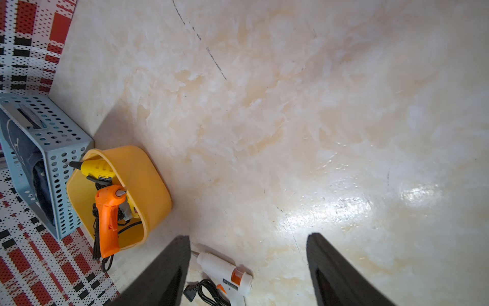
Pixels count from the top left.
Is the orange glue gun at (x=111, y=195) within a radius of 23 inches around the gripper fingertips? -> Yes
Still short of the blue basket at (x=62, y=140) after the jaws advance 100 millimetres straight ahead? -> Yes
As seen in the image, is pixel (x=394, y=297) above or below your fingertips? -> Below
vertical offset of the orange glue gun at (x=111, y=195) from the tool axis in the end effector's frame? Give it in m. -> Down by 0.086 metres
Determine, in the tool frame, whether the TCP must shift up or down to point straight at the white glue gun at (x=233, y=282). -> Down
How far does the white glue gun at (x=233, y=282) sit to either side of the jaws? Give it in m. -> Left by 0.021 metres
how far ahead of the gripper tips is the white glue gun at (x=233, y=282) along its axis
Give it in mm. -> Approximately 101 millimetres
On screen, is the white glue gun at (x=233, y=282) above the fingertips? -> No
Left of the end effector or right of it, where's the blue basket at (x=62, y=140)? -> Left
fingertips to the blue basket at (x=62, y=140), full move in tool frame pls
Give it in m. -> Left by 0.368 metres; down by 0.048 metres; forward by 0.247 metres
